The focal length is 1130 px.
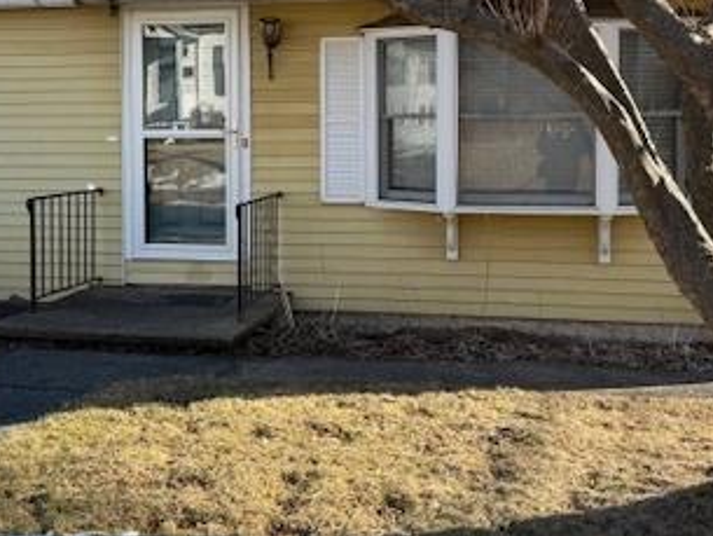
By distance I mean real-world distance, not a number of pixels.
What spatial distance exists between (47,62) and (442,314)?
12.1ft

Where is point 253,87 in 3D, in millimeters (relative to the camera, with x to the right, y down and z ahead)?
(-783, -1368, 8457)

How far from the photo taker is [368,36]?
8.00m

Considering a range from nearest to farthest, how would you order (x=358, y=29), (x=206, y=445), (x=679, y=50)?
(x=679, y=50), (x=206, y=445), (x=358, y=29)

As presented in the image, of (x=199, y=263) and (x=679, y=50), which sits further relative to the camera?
(x=199, y=263)

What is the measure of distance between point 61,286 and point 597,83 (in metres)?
5.56

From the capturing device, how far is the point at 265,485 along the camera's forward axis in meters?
4.75

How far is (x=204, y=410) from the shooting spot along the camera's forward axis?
588 centimetres

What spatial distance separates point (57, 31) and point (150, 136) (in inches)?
44.7

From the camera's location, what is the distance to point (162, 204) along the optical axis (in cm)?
886

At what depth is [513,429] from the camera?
569cm

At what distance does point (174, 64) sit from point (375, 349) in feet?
9.20

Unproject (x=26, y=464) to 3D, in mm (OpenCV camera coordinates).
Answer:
(-1446, 856, 4972)

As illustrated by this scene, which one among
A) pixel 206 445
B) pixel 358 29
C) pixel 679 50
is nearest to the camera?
pixel 679 50

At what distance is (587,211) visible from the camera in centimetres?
769

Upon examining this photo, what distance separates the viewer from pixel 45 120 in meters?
8.85

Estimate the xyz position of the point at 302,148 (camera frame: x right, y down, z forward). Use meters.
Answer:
(-0.41, -0.90, 8.44)

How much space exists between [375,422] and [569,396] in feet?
4.31

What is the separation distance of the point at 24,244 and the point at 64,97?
1.24m

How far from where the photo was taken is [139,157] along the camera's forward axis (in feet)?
28.6

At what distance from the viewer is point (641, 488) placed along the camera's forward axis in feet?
15.6

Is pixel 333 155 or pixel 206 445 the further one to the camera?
pixel 333 155

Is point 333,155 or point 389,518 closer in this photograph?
point 389,518
